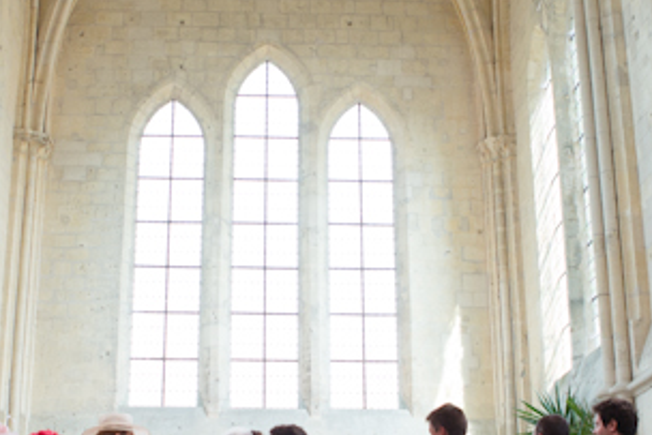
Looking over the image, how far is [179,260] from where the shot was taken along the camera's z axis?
1708cm

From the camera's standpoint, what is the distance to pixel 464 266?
1711cm

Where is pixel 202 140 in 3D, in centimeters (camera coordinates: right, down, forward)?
(-191, -118, 1764)

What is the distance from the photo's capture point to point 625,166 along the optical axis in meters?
12.5

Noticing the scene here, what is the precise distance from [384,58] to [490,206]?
9.68 feet

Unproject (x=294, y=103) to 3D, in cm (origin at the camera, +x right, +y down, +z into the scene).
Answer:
(-49, -177, 1792)

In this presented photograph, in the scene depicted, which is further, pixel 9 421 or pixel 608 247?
pixel 9 421

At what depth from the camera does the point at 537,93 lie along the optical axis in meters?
16.6

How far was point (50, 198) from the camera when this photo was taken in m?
17.0

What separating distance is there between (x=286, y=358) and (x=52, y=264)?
12.2ft

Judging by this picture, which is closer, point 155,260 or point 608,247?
point 608,247

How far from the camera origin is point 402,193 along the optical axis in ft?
57.3

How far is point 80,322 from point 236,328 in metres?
2.28

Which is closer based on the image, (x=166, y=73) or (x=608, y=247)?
(x=608, y=247)

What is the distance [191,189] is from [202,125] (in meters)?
1.04

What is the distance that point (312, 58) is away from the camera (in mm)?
17958

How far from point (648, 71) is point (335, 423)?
6.79 meters

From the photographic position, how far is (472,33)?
58.0 ft

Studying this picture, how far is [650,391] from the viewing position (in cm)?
1161

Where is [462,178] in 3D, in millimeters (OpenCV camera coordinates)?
(2071, -581, 17577)

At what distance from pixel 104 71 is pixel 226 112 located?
201cm
